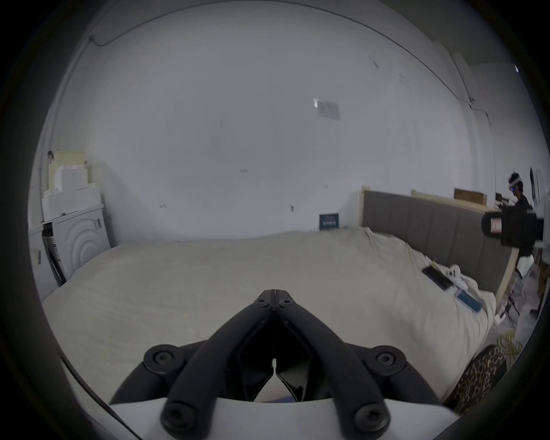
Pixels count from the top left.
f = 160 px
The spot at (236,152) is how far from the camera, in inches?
40.9 inches
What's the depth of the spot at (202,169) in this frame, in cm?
102.6 centimeters
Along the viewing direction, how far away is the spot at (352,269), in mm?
631 millimeters
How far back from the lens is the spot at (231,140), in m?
1.014 meters
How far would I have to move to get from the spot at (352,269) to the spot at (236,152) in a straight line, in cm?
99.9 centimeters
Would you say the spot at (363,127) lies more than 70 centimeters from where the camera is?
yes
